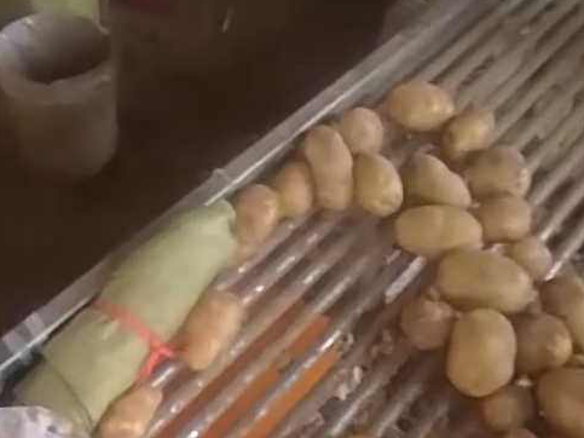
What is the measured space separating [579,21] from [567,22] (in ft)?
0.087

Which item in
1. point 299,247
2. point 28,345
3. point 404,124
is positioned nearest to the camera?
point 28,345

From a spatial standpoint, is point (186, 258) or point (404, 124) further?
point (404, 124)

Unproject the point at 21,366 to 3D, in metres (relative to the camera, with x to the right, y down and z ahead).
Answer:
(-0.250, 0.136, 0.632)

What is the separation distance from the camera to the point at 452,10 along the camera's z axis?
1.073m

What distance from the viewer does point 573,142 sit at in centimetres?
97.6

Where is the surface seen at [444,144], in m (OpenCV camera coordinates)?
(0.183, -0.090, 0.913)

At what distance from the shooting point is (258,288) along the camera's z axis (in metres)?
0.765

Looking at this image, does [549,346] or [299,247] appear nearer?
[549,346]

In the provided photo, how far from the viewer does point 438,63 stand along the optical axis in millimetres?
1052

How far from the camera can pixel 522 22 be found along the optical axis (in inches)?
44.29

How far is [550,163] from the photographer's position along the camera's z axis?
3.101ft

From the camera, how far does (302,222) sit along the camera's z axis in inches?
32.44

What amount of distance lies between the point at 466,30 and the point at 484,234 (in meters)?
0.392

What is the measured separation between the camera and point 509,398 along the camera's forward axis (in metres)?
0.687

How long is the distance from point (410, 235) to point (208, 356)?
0.849 feet

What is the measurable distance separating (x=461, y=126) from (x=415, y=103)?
62 mm

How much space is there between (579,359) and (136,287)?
1.372 ft

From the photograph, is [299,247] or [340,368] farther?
[299,247]

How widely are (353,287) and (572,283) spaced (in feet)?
0.696

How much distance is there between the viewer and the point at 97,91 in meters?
1.673

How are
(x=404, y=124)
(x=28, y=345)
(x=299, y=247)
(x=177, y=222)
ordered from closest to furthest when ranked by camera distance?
(x=28, y=345) < (x=177, y=222) < (x=299, y=247) < (x=404, y=124)

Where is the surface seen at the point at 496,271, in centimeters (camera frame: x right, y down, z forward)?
(19.7, 5.3, 73.0)
